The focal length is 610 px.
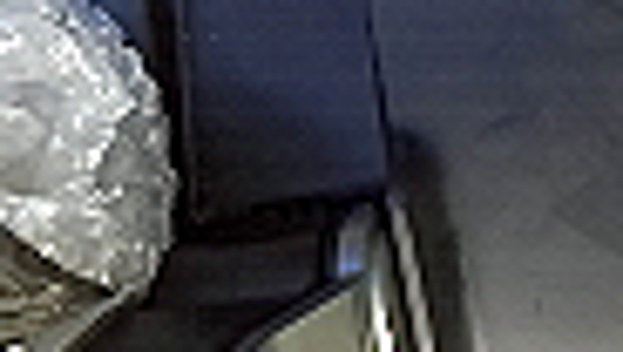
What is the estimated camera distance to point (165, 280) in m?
0.39

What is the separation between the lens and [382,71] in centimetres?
42.5

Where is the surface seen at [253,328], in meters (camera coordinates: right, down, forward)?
(-0.027, 0.071, 0.291)

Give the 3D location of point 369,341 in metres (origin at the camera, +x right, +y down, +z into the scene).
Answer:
(0.033, 0.094, 0.348)

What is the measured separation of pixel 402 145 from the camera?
419mm

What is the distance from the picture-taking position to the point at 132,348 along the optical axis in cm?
31.7

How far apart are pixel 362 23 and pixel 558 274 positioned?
0.734 ft

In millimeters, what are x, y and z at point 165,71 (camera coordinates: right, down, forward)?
(-125, -91, 532)

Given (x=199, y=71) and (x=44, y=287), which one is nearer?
(x=44, y=287)

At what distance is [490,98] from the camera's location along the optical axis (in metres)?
0.40

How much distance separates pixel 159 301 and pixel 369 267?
128 millimetres

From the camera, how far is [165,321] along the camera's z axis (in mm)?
345

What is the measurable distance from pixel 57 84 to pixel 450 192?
248 mm

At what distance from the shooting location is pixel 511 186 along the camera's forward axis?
0.40m

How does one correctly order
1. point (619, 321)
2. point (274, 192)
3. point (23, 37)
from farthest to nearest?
point (274, 192)
point (619, 321)
point (23, 37)

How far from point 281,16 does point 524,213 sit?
24.2 cm

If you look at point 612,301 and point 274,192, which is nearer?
point 612,301

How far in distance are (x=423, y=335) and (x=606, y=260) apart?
126 mm

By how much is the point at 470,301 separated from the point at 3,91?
302 millimetres

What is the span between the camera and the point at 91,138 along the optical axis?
0.33 meters

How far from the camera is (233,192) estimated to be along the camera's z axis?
0.52 metres

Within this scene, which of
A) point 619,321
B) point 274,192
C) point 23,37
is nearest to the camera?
point 23,37
